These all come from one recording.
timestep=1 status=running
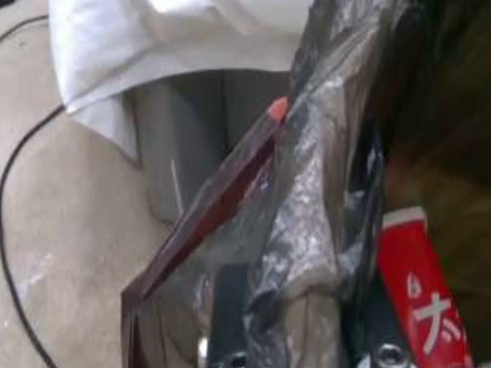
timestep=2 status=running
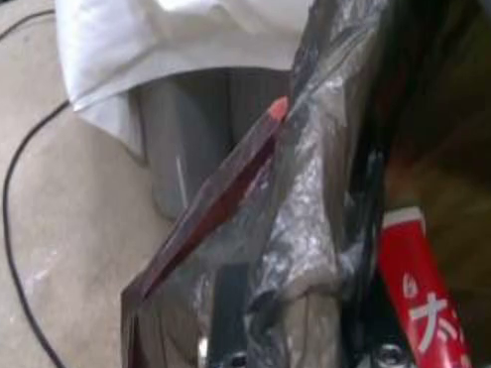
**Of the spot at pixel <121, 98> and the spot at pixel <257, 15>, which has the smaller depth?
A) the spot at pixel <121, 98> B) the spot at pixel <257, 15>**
B

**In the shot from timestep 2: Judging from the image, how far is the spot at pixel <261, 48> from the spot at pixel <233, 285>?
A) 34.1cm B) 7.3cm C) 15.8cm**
A

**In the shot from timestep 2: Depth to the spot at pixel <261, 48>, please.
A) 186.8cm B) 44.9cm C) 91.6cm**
B

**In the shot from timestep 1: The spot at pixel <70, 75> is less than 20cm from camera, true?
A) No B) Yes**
A

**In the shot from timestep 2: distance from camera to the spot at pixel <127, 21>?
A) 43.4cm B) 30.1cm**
A

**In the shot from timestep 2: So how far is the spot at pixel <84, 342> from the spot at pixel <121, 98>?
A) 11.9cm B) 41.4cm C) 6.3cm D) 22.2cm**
D

